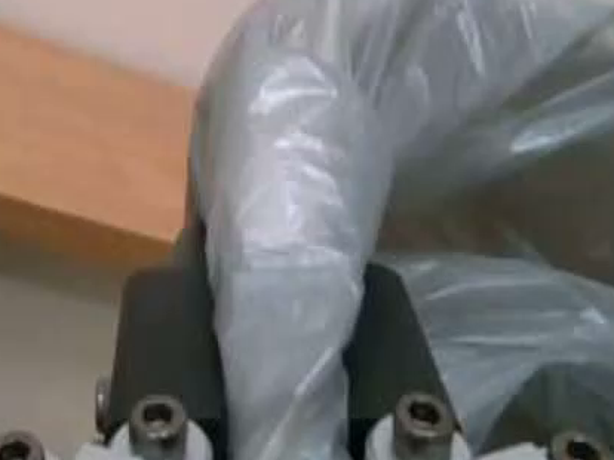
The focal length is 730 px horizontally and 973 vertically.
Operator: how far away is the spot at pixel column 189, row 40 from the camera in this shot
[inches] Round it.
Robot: 24 inches
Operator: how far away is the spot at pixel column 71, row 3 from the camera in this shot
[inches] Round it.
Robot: 22 inches
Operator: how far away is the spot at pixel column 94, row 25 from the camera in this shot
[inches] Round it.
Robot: 23 inches
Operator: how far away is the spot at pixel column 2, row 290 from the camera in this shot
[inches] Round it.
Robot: 10 inches
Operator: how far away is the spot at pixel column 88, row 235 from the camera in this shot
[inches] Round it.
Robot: 10 inches
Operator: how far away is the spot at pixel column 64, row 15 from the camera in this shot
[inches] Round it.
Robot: 22 inches
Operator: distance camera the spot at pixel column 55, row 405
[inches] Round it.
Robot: 11 inches
